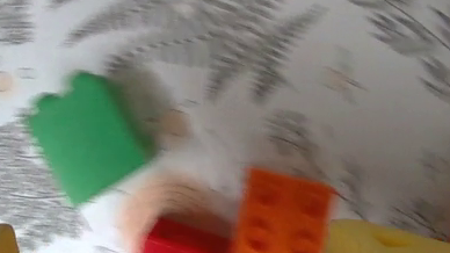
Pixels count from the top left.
From the camera's view, which side of the green lego at (88, 137) should you push, right or left, to slide it toward the orange lego at (281, 239)?
=> left
Rejecting the object shown lower in the frame, which of the orange lego at (281, 239) or the green lego at (88, 137) would be chosen?
=> the green lego
If the orange lego at (281, 239) got shoved away from the green lego at (88, 137), would it move to the right from the camera's view?
=> yes
If someone viewed this photo upside down, would the orange lego at (281, 239) look higher than the green lego at (88, 137) to them?
=> yes
